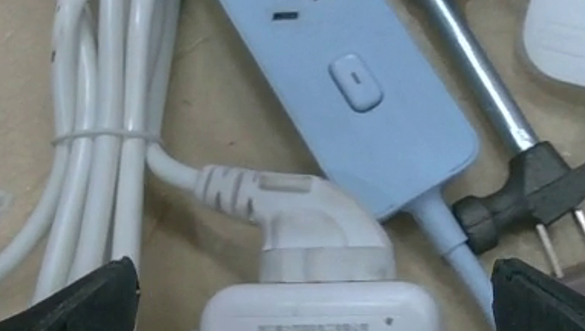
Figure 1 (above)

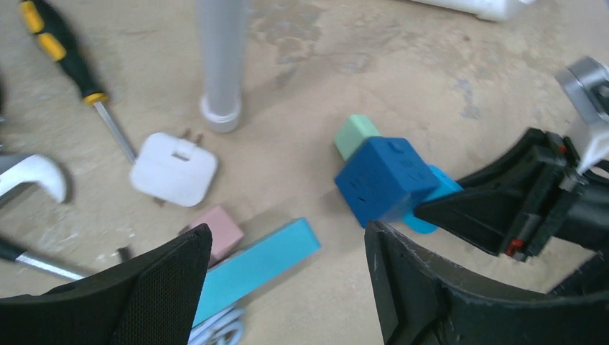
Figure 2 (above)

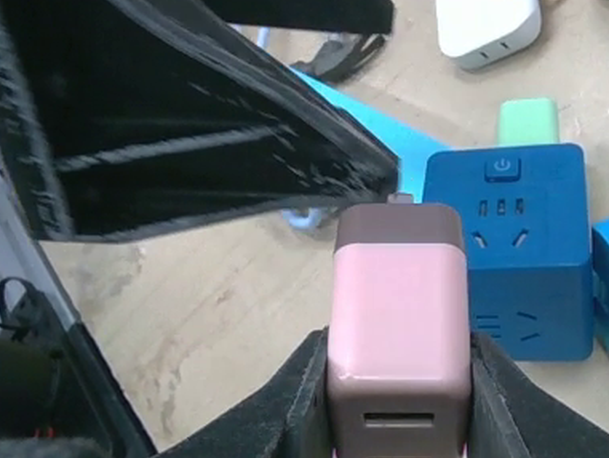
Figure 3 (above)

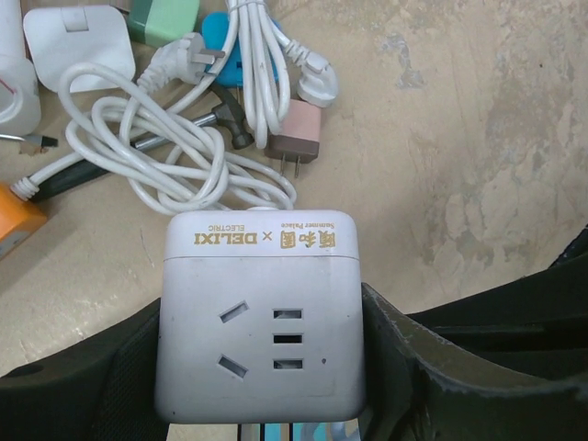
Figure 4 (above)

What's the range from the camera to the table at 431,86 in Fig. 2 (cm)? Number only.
38.6
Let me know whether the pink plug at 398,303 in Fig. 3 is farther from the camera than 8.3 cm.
Yep
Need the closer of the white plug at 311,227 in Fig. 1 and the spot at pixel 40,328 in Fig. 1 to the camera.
spot at pixel 40,328 in Fig. 1
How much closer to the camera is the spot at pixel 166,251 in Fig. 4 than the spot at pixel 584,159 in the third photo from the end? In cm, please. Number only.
10.7
